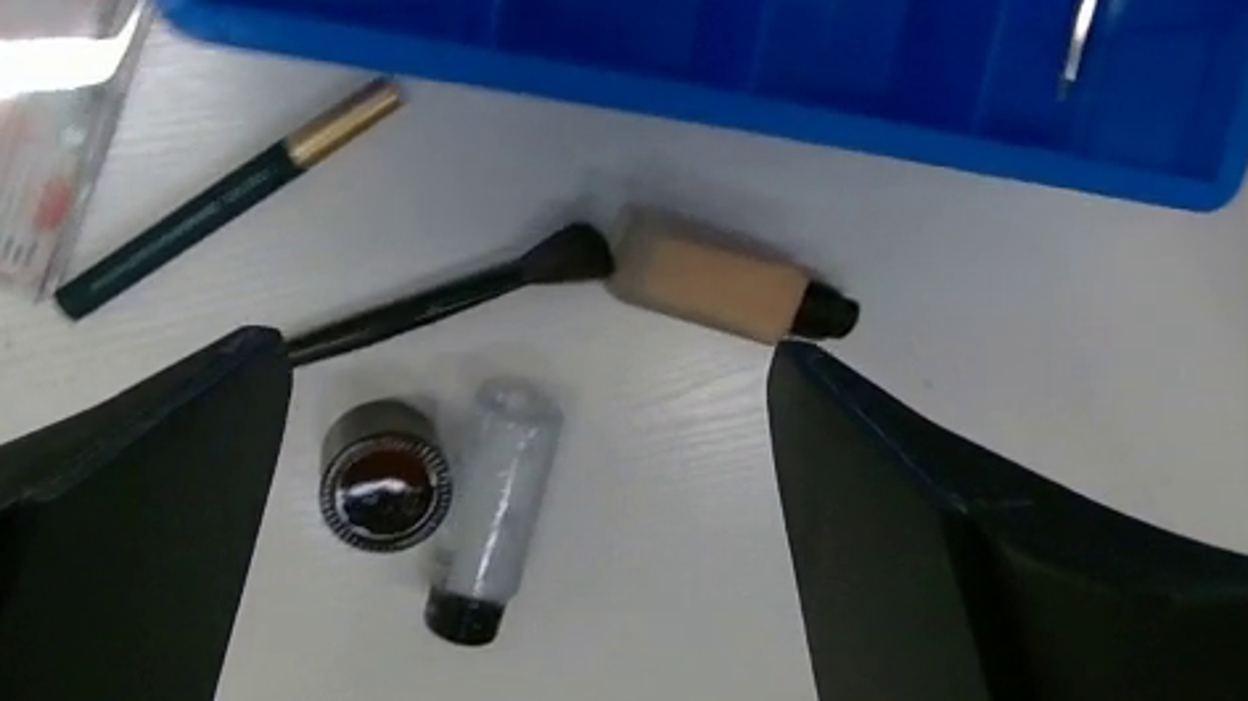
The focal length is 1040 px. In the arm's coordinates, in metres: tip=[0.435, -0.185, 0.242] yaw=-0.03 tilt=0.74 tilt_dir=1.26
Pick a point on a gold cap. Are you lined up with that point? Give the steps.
Gold cap: pixel (379, 99)
Spot straight below the gripper: (394, 175)
Offset right in the image ≈ -0.005 m
Offset up in the image ≈ 0.027 m
Image right, in the arm's axes = (cos(yaw), sin(yaw)) = (cos(-0.03), sin(-0.03)) = (1.000, -0.030)
Image up, in the arm's axes = (-sin(yaw), cos(yaw)) = (0.030, 1.000)
Move = offset right × image right + offset up × image up = -0.005 × (1.000, -0.030) + 0.027 × (0.030, 1.000) = (-0.004, 0.027) m
Goal = tip + move = (0.435, -0.185) + (-0.004, 0.027) = (0.431, -0.158) m
Distance to move = √((-0.004)² + 0.027²) = 0.027 m
Lined up (within 0.02 m)? 0.027 ≥ 0.02, so no
